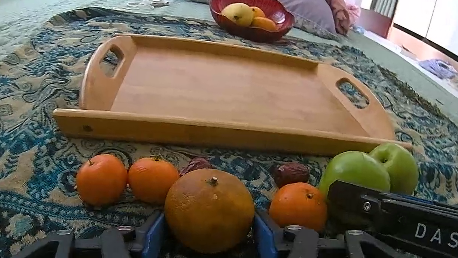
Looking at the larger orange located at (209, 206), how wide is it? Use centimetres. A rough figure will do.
4 cm.

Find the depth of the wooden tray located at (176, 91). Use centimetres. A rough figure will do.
31 cm.

